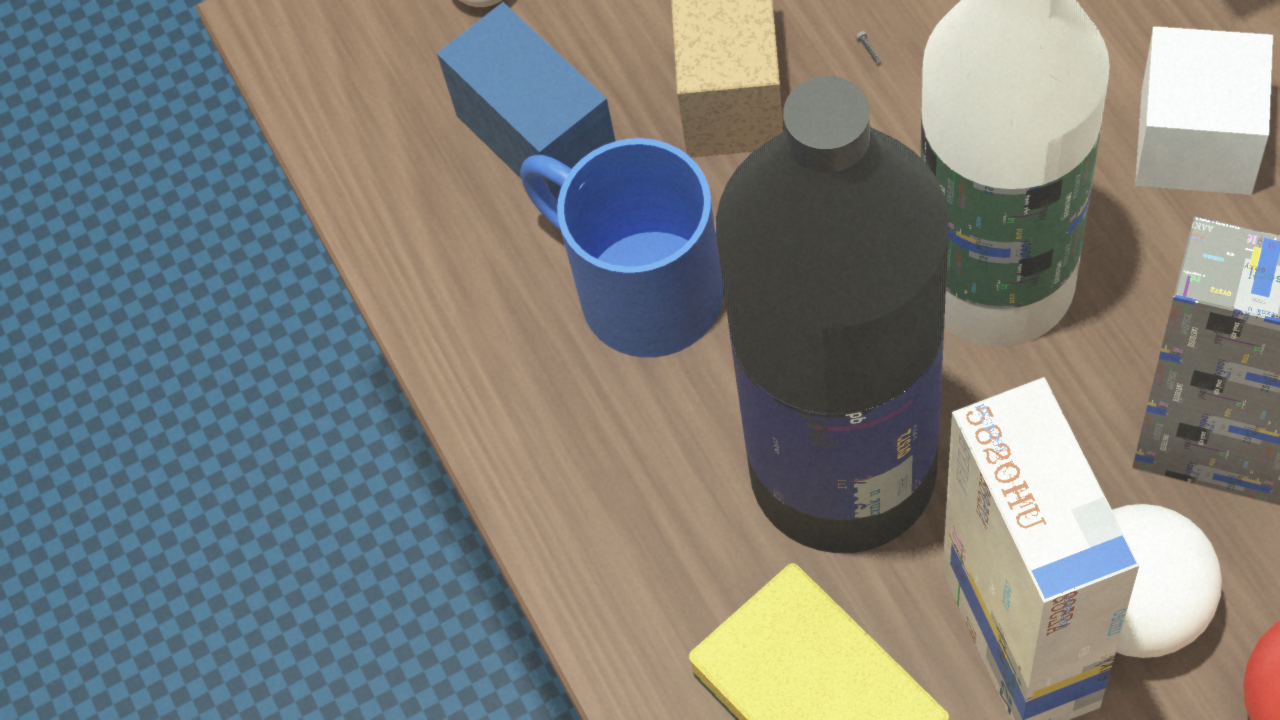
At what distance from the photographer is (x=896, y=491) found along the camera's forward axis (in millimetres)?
998

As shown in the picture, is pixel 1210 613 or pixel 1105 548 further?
pixel 1210 613

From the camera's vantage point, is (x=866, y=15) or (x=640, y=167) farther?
(x=866, y=15)

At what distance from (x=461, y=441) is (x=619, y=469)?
7.9 centimetres

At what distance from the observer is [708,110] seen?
3.641ft

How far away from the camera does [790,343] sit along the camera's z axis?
33.87 inches

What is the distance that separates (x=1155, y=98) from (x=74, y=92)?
3.969 feet

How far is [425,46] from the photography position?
1.19m

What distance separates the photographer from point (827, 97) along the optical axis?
0.79 meters

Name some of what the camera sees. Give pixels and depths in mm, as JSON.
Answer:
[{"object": "box", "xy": [1034, 555], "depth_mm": 850}, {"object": "bolt", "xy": [867, 45], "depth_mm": 1163}]

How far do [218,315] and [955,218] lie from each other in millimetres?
1036

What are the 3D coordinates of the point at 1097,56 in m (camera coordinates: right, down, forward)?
(0.185, -0.123, 0.918)

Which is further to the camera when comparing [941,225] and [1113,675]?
[1113,675]

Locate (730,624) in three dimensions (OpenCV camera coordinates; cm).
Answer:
(4.0, 11.8, 101.0)

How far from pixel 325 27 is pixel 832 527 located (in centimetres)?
40.3

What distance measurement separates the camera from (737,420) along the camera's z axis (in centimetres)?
108.2

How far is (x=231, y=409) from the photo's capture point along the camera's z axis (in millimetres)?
1864

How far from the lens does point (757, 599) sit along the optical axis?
1.01 m
